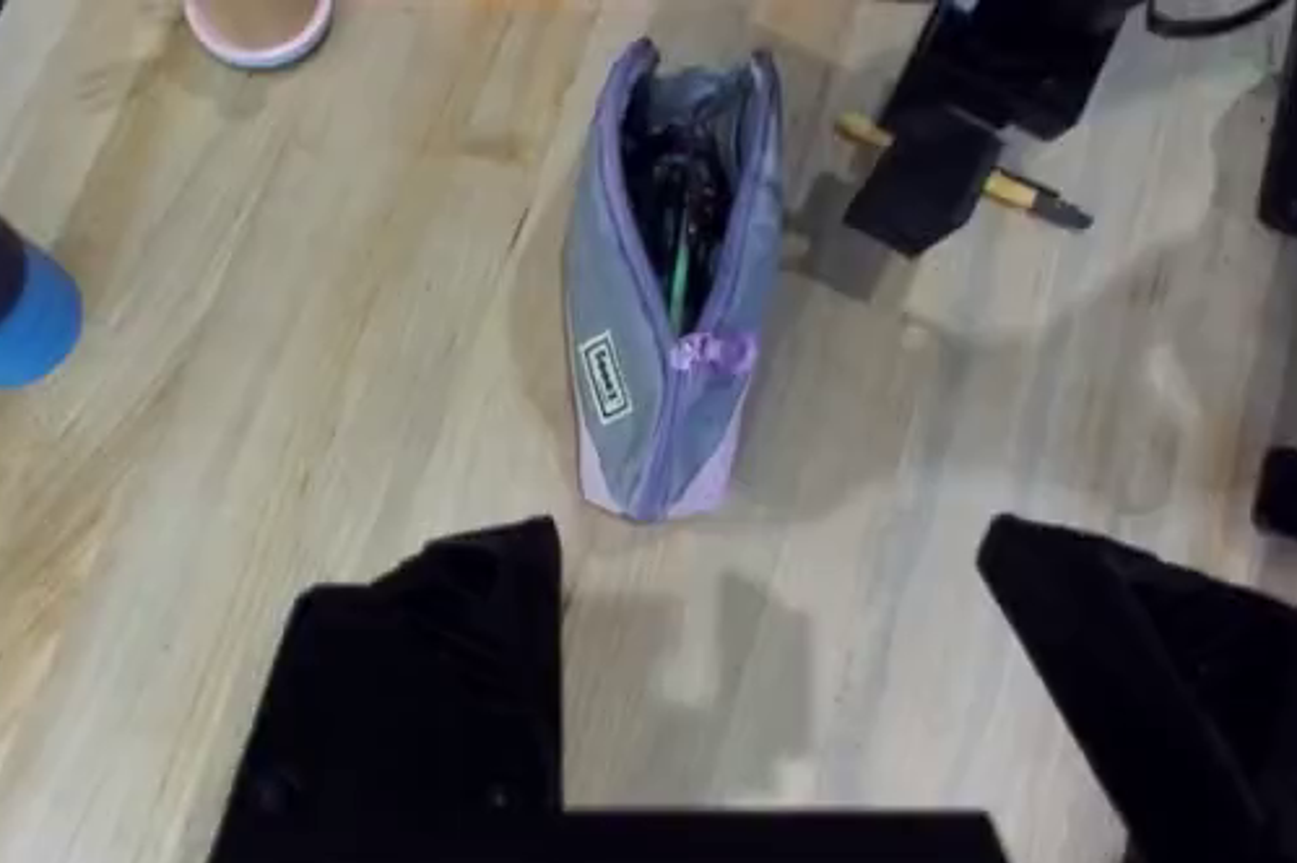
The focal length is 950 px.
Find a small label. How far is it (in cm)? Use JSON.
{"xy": [612, 404], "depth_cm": 43.8}
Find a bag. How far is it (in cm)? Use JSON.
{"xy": [687, 126], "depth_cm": 48.7}
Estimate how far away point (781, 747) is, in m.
0.46
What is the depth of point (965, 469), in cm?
49.0
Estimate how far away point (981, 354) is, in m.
0.50
